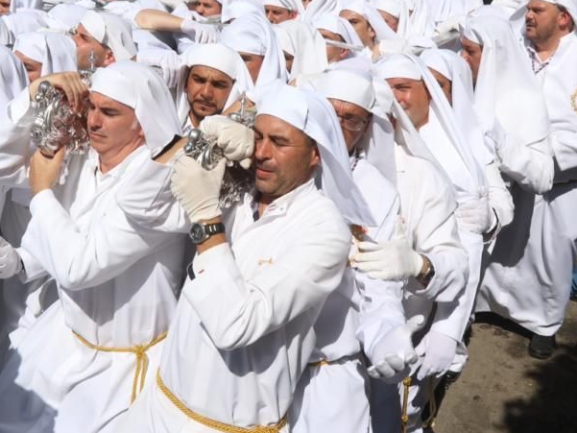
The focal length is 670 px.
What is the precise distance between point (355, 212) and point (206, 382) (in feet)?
2.72

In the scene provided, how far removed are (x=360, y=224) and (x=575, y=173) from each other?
3.11 m

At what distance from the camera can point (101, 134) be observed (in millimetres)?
2711

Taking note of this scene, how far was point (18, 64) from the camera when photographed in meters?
3.46

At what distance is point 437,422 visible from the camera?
15.0 feet

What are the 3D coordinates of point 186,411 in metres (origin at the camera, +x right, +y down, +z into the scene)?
(-0.37, 0.69, 2.42)

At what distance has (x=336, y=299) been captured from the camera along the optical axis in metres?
2.72

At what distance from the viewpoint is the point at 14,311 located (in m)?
3.83

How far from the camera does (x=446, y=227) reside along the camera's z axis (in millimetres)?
3345

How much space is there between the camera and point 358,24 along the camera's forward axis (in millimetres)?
6235

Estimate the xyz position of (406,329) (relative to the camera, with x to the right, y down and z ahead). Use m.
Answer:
(0.46, 0.45, 2.76)

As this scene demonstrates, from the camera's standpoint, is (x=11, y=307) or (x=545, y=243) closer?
(x=11, y=307)

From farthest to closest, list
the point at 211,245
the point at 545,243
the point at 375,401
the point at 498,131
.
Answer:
1. the point at 545,243
2. the point at 498,131
3. the point at 375,401
4. the point at 211,245

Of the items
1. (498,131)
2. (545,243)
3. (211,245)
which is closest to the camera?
(211,245)

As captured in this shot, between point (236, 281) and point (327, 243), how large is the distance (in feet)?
1.10

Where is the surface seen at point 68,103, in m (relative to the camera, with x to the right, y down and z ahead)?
(-0.94, -0.48, 2.77)

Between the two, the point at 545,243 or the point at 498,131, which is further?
the point at 545,243

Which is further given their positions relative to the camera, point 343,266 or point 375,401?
point 375,401

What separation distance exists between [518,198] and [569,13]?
1.46 m

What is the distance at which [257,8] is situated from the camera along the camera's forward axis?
5.70 m

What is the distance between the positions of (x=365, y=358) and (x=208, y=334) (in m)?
1.06

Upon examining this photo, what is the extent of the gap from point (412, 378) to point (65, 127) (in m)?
2.07

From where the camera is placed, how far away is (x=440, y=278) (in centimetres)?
318
